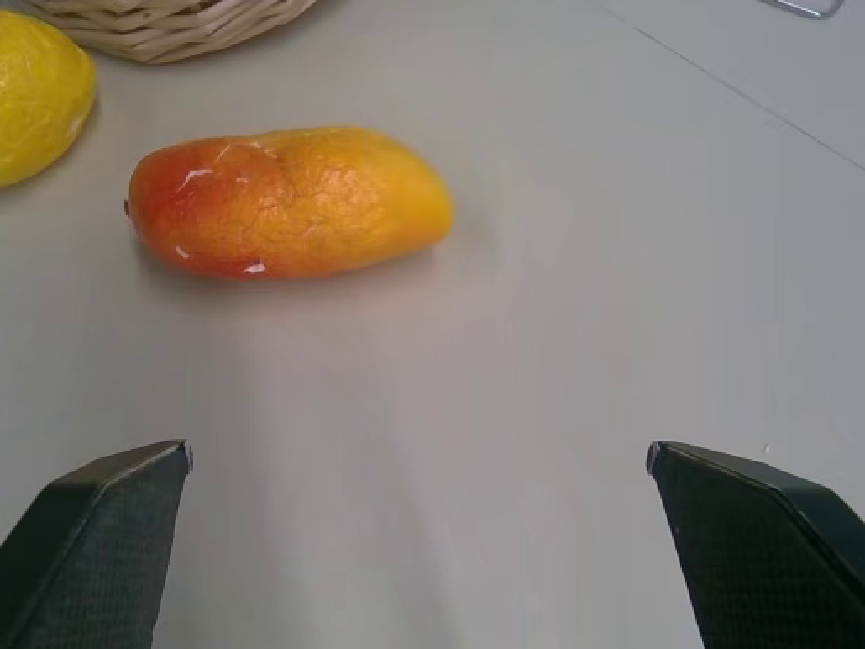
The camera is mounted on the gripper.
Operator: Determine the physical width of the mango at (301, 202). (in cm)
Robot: roughly 4.9cm
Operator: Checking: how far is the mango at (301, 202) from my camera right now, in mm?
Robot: 216mm or so.
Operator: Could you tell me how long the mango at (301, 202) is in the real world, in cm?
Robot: close to 10.8cm
